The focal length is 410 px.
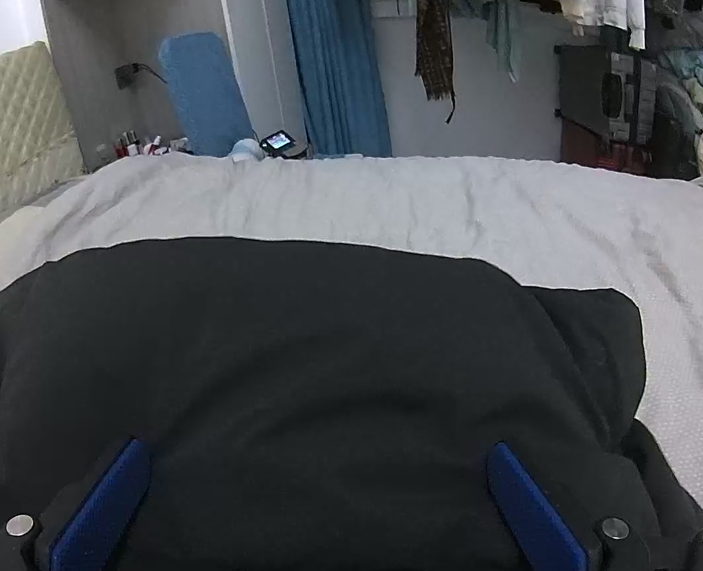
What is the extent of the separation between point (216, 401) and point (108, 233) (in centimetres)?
65.1

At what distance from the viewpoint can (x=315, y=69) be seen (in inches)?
73.49

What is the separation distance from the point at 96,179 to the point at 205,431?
2.711 ft

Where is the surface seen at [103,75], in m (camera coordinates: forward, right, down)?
(1.109, -0.851, -0.777)

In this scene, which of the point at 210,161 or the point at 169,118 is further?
the point at 169,118

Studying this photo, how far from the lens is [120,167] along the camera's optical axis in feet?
2.565

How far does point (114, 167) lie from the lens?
77.3 centimetres

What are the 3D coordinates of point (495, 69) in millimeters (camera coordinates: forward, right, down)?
(1860, 781, -1160)

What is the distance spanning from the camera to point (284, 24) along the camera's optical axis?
64.72 inches

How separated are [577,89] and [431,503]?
2123 mm

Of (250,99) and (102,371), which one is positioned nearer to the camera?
(102,371)

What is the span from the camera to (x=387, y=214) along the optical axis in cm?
60.4

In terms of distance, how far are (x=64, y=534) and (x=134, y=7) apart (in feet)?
5.480

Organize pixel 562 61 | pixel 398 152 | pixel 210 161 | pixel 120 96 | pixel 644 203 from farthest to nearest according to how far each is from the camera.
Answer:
pixel 398 152 → pixel 562 61 → pixel 120 96 → pixel 210 161 → pixel 644 203

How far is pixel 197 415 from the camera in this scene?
0.371 feet

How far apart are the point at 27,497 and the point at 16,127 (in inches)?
45.45

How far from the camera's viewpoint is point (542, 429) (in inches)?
4.32

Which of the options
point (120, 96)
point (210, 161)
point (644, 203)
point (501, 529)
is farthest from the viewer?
point (120, 96)

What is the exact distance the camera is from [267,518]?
90 millimetres

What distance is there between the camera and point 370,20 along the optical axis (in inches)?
68.63

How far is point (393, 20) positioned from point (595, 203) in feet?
5.598

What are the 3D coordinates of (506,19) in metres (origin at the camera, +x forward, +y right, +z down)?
(1.266, 0.625, -1.050)

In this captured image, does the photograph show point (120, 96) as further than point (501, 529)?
Yes
